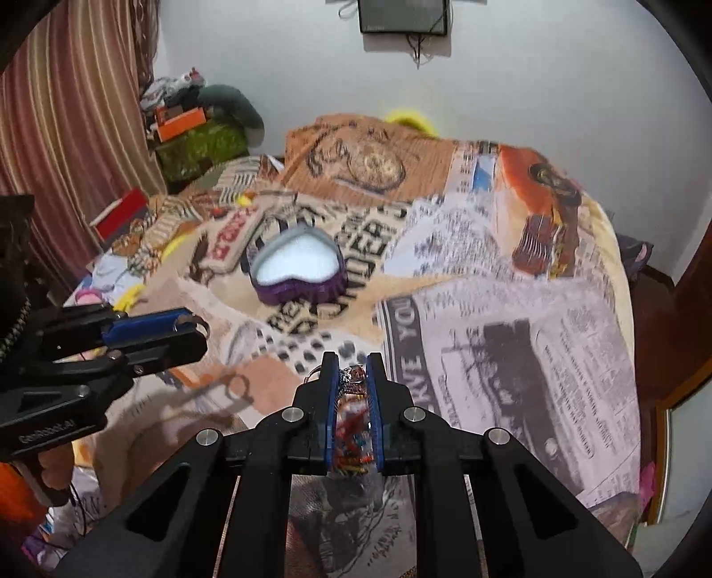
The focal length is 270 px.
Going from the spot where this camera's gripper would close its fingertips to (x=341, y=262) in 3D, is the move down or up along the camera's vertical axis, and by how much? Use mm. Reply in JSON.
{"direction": "up", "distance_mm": 69}

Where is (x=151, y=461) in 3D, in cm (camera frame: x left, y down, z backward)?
(13.4, 11.4, -12.6)

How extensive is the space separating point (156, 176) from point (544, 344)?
1.985m

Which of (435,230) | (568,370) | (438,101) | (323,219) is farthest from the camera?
(438,101)

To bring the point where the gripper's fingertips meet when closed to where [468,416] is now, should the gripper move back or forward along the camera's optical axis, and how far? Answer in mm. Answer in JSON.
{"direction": "forward", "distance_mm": 30}

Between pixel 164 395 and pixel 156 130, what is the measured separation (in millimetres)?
1697

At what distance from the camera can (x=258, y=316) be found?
0.903 ft

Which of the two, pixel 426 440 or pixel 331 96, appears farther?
pixel 331 96

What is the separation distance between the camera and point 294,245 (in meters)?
0.305

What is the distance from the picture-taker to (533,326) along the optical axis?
0.706 feet

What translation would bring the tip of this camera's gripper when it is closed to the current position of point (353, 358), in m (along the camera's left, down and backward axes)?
(-0.003, 0.009, -0.065)

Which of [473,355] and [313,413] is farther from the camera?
[473,355]

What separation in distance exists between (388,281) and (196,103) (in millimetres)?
1560

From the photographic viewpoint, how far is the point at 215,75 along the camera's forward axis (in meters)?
1.209

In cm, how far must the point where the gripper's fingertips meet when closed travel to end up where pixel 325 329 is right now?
9.4

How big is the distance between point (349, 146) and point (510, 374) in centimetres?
54.3

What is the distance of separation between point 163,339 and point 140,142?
1867mm

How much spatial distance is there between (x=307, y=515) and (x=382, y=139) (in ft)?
2.247

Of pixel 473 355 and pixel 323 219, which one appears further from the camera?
pixel 323 219

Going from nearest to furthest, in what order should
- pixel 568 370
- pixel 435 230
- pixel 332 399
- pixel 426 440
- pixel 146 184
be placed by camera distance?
1. pixel 426 440
2. pixel 332 399
3. pixel 568 370
4. pixel 435 230
5. pixel 146 184

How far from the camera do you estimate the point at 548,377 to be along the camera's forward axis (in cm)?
18.4

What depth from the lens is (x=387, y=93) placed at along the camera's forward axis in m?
1.081

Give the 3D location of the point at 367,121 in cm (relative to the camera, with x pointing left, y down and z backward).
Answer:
(-5.4, -45.2, -61.7)

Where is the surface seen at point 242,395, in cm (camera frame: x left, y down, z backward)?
(7.4, 7.1, -17.5)

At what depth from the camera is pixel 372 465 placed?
0.139m

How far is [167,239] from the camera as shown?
27.49 inches

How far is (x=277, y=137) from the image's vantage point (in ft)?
4.852
